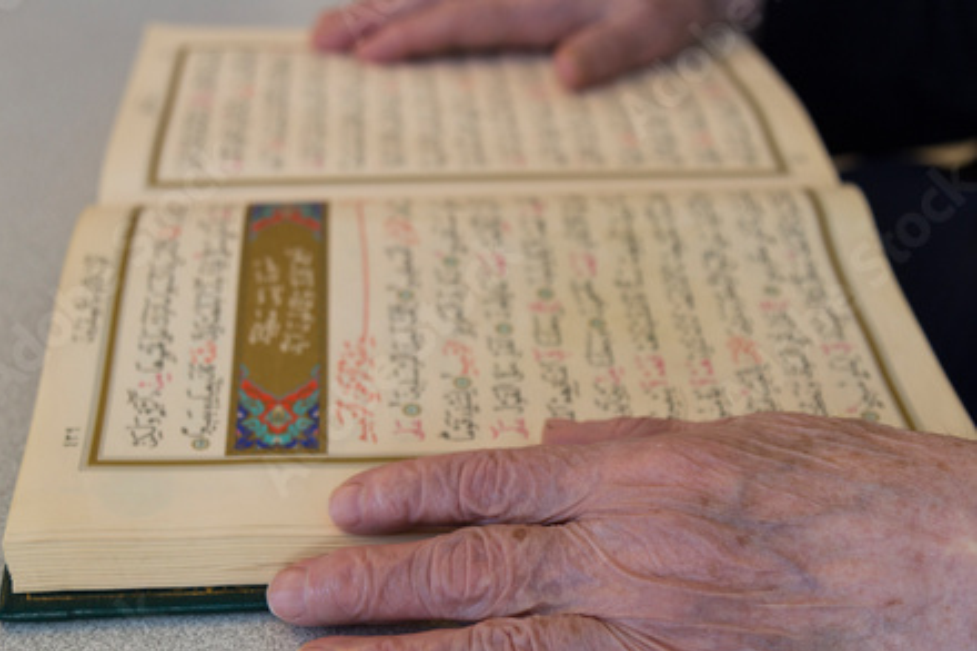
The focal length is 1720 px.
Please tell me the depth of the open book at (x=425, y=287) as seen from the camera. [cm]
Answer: 50.3 centimeters
